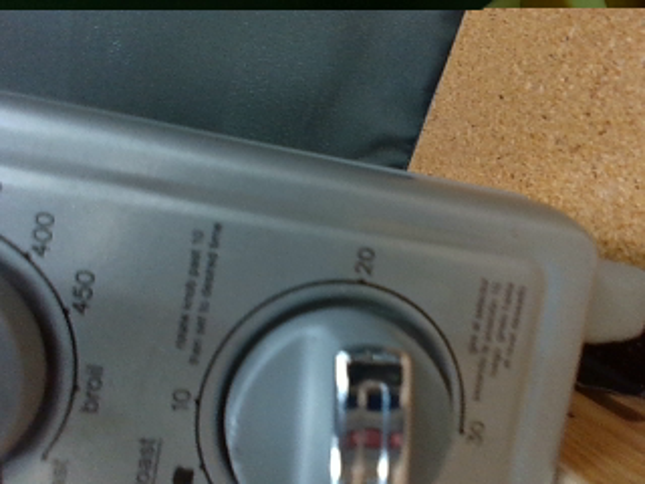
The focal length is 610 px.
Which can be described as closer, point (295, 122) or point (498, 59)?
point (498, 59)

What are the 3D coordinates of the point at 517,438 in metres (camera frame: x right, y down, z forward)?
(0.032, 0.034, 0.106)

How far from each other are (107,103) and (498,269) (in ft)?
1.00

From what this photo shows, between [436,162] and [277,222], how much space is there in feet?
0.83

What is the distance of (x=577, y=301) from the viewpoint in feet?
0.35

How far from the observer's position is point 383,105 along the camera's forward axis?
0.36m

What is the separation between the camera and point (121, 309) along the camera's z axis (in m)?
0.09

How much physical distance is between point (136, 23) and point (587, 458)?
1.010 feet

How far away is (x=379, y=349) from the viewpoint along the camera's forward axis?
0.08 metres

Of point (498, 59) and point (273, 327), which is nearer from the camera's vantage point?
point (273, 327)

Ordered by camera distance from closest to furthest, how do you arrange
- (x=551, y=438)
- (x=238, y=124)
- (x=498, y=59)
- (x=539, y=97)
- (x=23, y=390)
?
(x=23, y=390) → (x=551, y=438) → (x=539, y=97) → (x=498, y=59) → (x=238, y=124)

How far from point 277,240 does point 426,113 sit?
0.29m

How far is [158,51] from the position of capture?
341 millimetres

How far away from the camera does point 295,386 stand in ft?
0.30

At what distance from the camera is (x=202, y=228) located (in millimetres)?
91

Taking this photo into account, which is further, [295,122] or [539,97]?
[295,122]

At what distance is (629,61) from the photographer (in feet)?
0.69

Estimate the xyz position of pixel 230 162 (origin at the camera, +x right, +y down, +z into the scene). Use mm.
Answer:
(-15, -12, 92)

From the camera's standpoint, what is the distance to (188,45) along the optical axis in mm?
341

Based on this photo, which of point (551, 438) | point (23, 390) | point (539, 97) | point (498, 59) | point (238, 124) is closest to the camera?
point (23, 390)

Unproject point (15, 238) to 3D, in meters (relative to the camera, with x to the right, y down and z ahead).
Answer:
(-0.044, 0.000, 0.087)

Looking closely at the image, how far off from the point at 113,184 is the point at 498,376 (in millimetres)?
69
